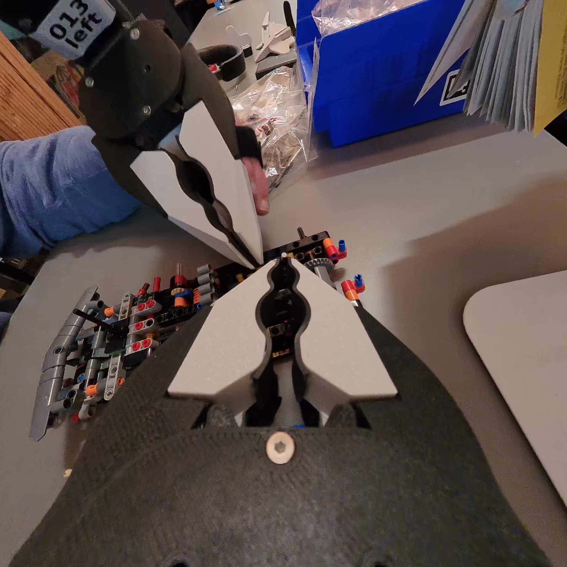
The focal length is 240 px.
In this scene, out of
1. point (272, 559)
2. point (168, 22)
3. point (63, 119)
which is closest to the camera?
point (272, 559)

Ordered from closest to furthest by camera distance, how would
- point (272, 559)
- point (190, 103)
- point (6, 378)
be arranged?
1. point (272, 559)
2. point (190, 103)
3. point (6, 378)

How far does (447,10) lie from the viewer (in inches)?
7.39

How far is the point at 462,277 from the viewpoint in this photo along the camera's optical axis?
171 millimetres

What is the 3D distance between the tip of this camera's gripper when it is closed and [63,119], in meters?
0.667

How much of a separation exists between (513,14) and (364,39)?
161 mm

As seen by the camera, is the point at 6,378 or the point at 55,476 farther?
the point at 6,378

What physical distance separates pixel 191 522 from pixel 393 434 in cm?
4.4

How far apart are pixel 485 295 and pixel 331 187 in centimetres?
17.0

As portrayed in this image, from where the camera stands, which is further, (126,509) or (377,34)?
(377,34)

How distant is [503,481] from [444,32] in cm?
32.0

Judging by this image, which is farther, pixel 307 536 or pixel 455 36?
pixel 455 36

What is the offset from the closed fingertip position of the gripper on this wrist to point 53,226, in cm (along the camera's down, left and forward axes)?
(-5.9, 29.5, 15.2)

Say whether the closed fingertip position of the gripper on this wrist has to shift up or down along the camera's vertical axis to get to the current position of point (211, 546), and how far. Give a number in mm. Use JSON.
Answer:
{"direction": "down", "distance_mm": 57}

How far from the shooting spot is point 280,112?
11.80 inches

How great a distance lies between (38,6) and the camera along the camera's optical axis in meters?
0.108

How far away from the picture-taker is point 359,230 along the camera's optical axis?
21.6 cm

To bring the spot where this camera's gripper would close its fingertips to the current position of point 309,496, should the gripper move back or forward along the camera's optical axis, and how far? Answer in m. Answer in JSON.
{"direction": "back", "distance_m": 0.110}

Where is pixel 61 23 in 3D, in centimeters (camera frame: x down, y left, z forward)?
(-13.1, 11.2, 12.0)

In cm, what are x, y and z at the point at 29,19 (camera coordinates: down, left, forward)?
(-12.2, 11.7, 11.0)

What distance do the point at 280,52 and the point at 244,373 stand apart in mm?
697

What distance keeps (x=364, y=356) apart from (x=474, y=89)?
0.155 meters

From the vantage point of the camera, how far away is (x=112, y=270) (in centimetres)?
27.3

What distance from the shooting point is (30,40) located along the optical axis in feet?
5.268

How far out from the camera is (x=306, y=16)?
0.326m

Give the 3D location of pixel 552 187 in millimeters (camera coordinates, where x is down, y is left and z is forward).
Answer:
(-76, -214, 189)

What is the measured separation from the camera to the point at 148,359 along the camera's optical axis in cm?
7.3
